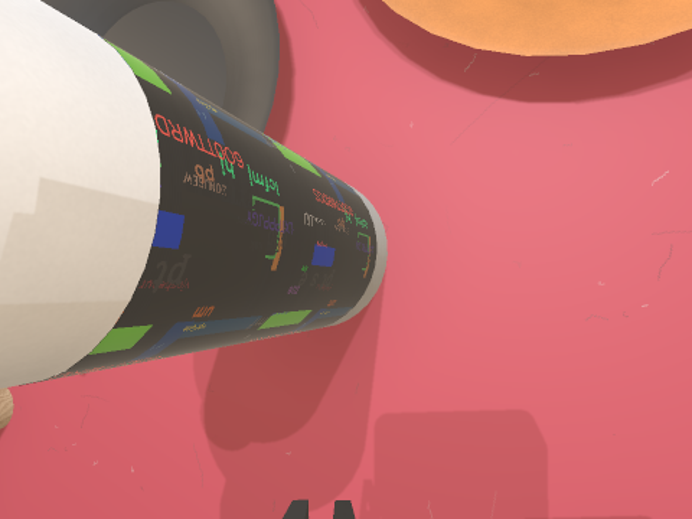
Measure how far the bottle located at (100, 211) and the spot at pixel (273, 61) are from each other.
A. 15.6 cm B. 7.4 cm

A

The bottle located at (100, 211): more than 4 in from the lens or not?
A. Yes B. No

B

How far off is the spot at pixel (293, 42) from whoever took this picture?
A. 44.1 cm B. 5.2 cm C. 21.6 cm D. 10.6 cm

C

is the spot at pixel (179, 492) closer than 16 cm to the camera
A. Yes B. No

B

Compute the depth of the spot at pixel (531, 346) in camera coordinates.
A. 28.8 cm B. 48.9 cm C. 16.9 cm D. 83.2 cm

C

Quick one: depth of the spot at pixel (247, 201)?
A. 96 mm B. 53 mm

A

